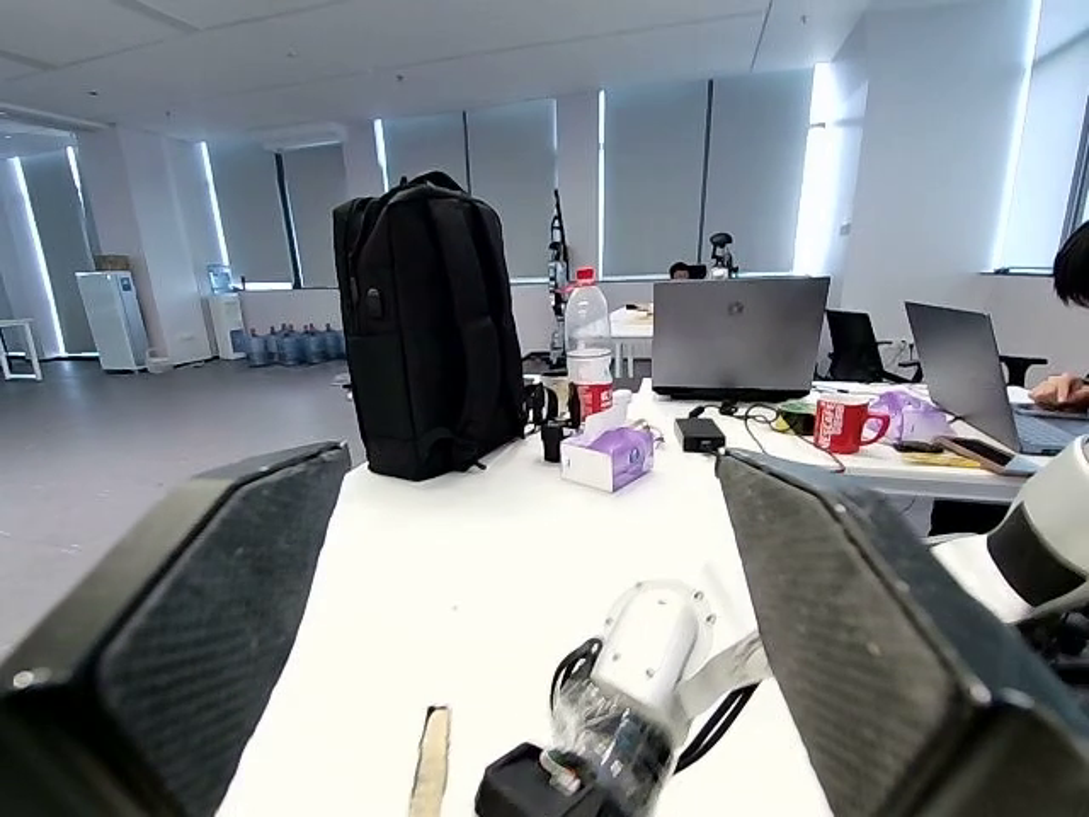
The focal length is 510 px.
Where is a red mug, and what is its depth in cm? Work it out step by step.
Position in the image: (841, 412)
Endpoints: (815, 424), (889, 424)
Apparent span = 889 - 815 = 74 px
True span ≈ 13.5 cm
Depth = focal length · true span / apparent span = 510 · 13.5 / 74 = 93.0 cm
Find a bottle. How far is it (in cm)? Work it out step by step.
Position in the image: (587, 331)
Endpoints: (567, 345), (612, 341)
Apparent span = √((612 - 567)² + (345 - 341)²) = 45 px
True span ≈ 7.6 cm
Depth = focal length · true span / apparent span = 510 · 7.6 / 45 = 86.1 cm
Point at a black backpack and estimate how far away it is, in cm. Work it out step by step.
Position in the image: (383, 245)
Endpoints: (407, 183), (451, 471)
Apparent span = √((451 - 407)² + (471 - 183)²) = 291 px
True span ≈ 40.1 cm
Depth = focal length · true span / apparent span = 510 · 40.1 / 291 = 70.3 cm
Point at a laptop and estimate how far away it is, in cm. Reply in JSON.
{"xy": [735, 339], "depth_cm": 110.3}
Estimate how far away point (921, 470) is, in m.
0.819
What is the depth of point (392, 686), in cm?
38.9
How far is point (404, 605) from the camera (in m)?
0.482
